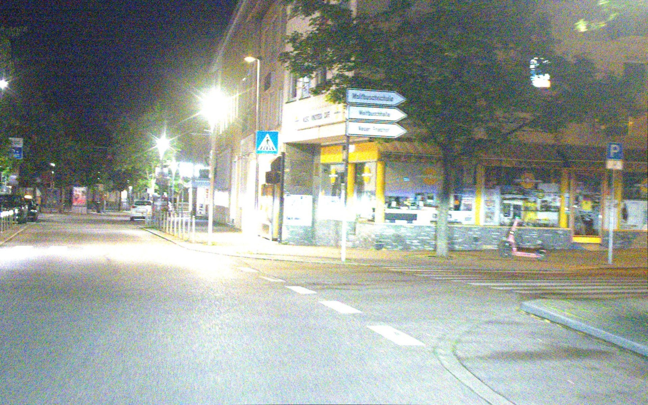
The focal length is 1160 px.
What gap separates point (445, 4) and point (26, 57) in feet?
34.9

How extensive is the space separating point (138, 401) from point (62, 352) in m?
2.45

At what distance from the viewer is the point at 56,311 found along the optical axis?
45.3 feet

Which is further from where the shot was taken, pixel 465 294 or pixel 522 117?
pixel 522 117

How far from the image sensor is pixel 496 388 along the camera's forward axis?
8.56m

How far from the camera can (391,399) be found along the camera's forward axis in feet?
27.2

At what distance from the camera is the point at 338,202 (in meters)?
39.1

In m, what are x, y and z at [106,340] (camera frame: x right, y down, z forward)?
(-2.12, 1.39, 11.37)

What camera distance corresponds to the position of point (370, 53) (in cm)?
2884

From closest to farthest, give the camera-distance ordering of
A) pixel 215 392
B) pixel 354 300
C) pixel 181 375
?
pixel 215 392
pixel 181 375
pixel 354 300

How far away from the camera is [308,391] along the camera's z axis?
846 centimetres

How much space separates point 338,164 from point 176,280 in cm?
1937

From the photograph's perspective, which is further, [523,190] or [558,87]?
[523,190]

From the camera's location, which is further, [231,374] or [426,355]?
[426,355]

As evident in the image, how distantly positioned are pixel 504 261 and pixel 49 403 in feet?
66.3

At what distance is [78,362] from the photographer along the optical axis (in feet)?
32.4

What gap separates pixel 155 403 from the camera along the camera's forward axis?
801cm

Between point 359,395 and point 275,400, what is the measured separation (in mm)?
668

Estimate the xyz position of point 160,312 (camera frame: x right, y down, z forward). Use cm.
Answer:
(-195, 137, 1400)

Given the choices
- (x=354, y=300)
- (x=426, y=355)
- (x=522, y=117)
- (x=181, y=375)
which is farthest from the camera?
(x=522, y=117)

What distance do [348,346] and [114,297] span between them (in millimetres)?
5636

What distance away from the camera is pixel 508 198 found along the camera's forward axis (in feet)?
111

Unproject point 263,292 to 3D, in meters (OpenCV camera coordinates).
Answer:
(-0.86, 1.37, 16.97)
